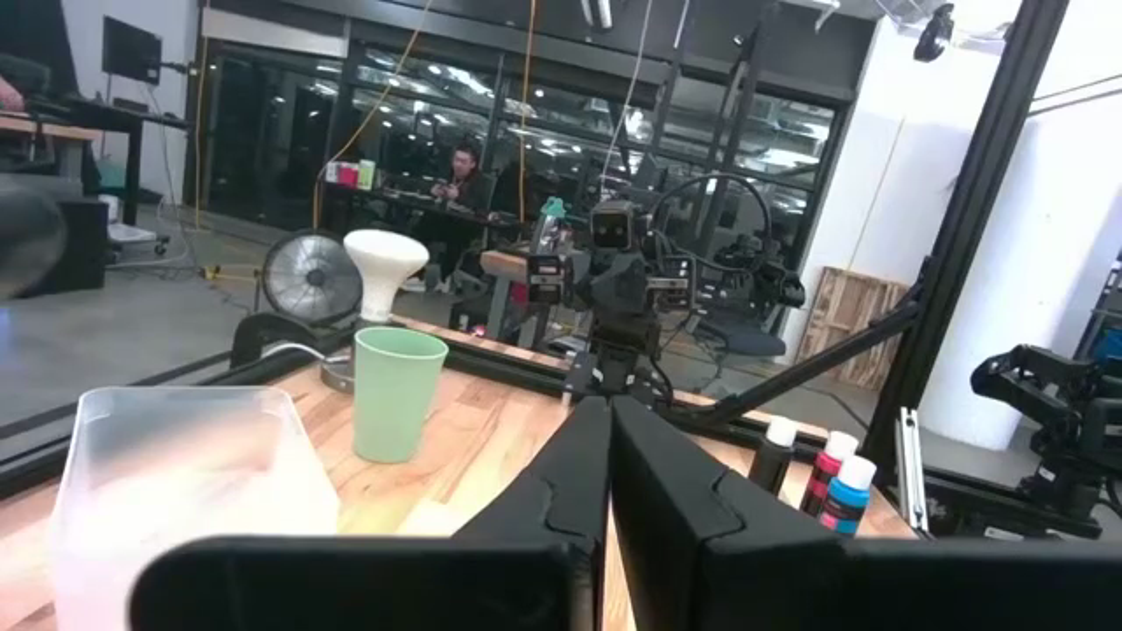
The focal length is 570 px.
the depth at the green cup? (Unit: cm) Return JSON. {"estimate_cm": 48.1}
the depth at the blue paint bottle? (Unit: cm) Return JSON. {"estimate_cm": 50.5}
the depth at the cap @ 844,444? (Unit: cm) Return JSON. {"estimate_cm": 56.5}
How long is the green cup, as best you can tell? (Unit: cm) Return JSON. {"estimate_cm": 12.4}
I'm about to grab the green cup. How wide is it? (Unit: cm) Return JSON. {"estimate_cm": 6.7}
